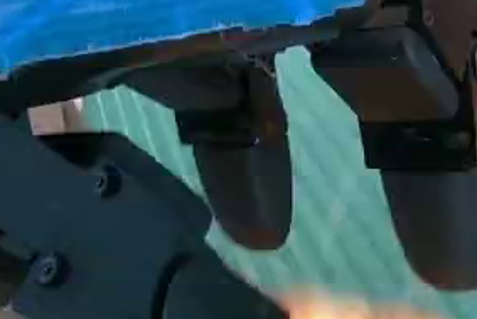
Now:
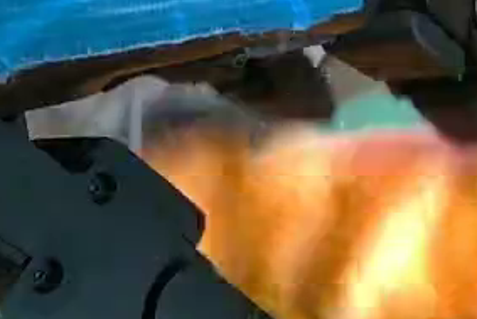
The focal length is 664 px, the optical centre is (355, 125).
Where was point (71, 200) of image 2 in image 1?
on the gripper
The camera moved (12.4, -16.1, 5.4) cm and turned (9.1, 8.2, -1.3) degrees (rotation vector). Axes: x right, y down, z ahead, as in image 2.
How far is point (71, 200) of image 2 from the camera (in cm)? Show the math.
Same point in image 1: it moves with the camera, so can't triangulate
Depth by eye ~ 7.9 cm
